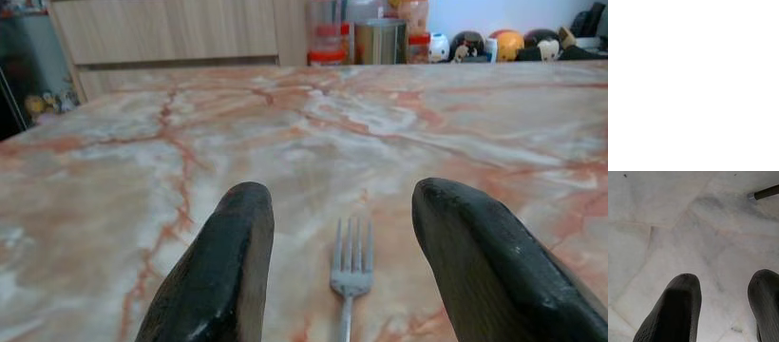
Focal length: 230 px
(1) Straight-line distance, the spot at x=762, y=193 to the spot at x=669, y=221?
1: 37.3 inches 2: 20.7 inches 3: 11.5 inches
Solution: 3
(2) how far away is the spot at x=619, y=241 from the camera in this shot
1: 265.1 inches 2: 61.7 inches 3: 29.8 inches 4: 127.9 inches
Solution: 3
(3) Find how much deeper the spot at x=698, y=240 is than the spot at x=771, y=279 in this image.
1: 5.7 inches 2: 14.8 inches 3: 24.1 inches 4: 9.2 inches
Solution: 3
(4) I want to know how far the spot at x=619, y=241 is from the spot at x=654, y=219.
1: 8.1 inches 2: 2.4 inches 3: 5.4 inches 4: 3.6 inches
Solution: 3
